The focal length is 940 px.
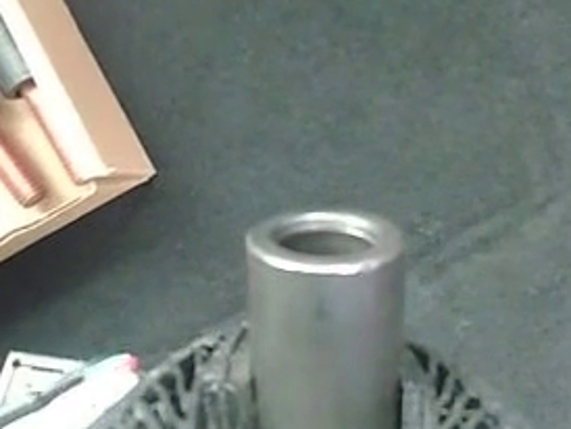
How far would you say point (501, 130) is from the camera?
264 mm

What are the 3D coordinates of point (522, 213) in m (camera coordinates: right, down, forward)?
(0.067, 0.000, 0.265)

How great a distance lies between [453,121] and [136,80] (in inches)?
3.79

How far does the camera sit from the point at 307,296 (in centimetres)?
11.0

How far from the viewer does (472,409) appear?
0.112m

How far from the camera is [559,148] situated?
260 millimetres

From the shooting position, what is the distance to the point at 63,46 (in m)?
0.254

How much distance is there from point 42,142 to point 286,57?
2.97 inches

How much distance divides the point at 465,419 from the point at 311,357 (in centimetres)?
2.0

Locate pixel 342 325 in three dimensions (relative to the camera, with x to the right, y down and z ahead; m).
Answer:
(0.007, 0.013, 0.111)

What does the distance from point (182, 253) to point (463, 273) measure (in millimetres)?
85

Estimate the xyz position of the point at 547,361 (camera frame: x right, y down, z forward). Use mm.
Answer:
(74, 42, 265)

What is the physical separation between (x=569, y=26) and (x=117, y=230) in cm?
14.6

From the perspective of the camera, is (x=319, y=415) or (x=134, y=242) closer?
(x=319, y=415)

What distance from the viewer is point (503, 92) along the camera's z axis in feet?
0.863

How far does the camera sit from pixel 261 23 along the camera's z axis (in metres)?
0.279

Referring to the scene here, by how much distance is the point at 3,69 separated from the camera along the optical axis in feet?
0.862

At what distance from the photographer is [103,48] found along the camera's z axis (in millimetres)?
289

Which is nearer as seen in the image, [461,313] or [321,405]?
[321,405]

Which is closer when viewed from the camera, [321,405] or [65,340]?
[321,405]
